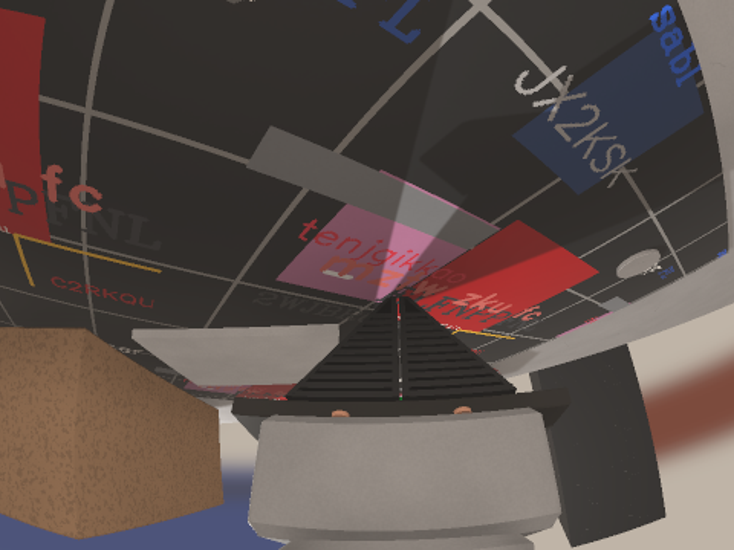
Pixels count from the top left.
In the left-right direction, the box seen at (77,434) is displaced from the claw by 5.5 inches to the left.
The horizontal offset in the image from the tool tip to the coin seen at (638,263) is 4.2 inches to the right.
Seen from the wrist camera, the tile seen at (242,352) is offset from the fingertips by 2.9 inches to the left.
For alignment with pixel (450,304), the direction of travel is right.
To line up with pixel (438,298), the gripper must shift right.
The TCP must translate sideways to align with pixel (646,246), by 4.1 inches to the right.
Depth-wise, along the approach, pixel (438,298) lies in front of the fingers by 0.2 inches.
